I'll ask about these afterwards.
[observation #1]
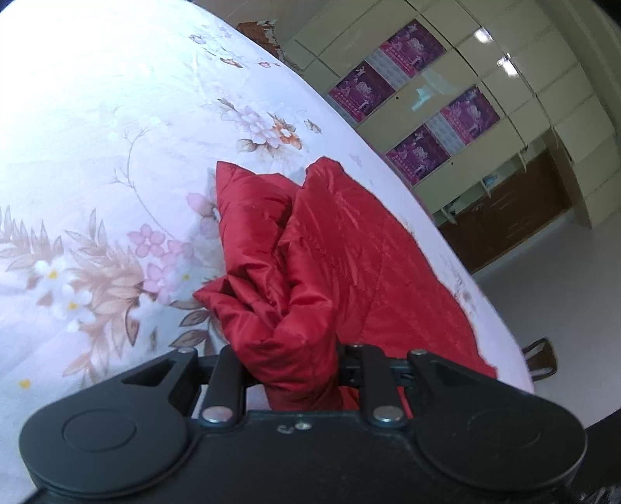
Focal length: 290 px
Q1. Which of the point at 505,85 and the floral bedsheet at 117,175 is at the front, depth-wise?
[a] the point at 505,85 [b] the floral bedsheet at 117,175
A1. b

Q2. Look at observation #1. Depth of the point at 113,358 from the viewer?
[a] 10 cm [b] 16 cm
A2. a

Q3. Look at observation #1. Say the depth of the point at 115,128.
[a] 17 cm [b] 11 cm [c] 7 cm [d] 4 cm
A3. a

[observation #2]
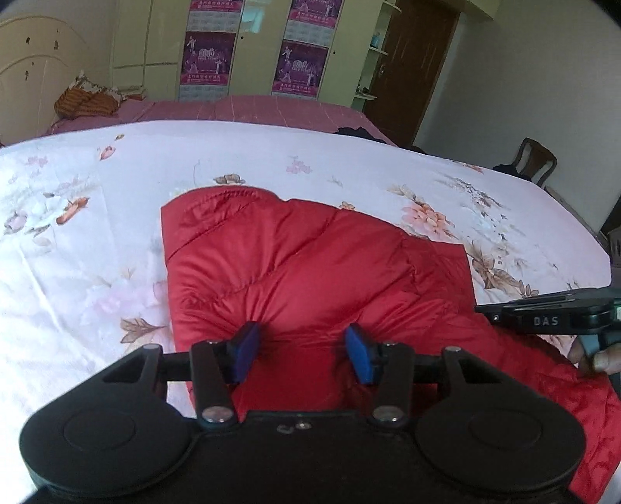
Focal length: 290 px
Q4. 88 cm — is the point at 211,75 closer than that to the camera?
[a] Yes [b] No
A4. b

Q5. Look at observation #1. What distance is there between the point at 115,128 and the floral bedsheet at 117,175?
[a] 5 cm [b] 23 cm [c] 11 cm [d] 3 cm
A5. a

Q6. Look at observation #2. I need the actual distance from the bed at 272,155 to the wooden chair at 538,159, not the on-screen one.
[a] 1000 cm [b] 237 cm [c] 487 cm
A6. b

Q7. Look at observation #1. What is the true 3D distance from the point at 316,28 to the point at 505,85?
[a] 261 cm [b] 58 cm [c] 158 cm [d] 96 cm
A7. c

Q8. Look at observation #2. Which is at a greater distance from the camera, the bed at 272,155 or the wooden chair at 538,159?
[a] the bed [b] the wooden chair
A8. b

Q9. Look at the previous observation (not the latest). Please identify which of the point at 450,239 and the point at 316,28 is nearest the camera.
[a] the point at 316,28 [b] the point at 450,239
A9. a

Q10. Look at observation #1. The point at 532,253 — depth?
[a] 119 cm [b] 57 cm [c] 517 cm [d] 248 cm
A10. d

